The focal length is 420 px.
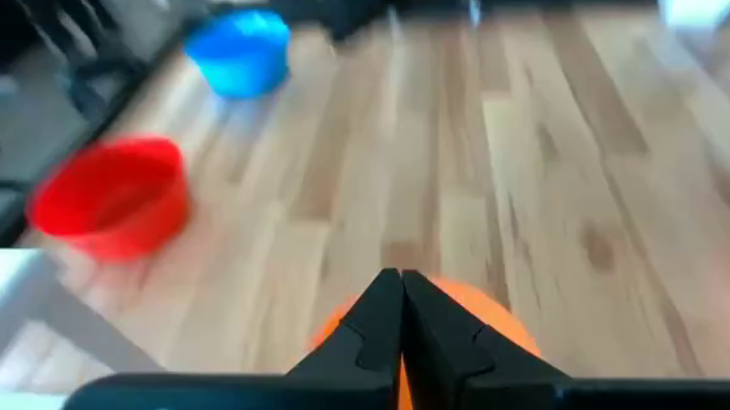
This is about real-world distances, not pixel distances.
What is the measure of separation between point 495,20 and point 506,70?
5.55 inches

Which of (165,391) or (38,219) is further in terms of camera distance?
(38,219)

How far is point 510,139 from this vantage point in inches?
15.41

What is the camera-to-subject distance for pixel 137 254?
331 mm

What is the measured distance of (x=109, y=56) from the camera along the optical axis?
522mm

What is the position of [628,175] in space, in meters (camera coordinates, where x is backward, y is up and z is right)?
(-0.341, 0.024, 0.216)

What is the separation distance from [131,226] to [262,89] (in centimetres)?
25.5

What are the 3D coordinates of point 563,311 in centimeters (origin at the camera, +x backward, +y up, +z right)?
(-26.3, -6.8, 12.7)

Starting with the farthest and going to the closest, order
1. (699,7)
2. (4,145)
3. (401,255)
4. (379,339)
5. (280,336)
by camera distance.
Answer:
(4,145) > (699,7) > (401,255) > (280,336) > (379,339)

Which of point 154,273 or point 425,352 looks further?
point 154,273

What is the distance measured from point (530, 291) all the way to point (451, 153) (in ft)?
0.513

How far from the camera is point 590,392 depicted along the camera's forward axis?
34 millimetres

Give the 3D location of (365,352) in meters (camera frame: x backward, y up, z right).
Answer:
(-0.062, -0.022, 0.000)

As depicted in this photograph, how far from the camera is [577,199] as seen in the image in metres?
0.329

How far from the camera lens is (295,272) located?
1.025ft

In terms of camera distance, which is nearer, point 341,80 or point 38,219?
point 38,219

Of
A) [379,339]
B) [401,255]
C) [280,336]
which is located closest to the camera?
[379,339]

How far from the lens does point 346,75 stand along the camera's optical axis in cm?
51.2

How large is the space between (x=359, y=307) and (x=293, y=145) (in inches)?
14.23

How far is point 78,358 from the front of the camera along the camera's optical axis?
0.284 metres

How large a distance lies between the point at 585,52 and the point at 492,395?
0.540 m

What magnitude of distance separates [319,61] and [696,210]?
435mm

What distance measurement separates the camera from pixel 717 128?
36.8cm
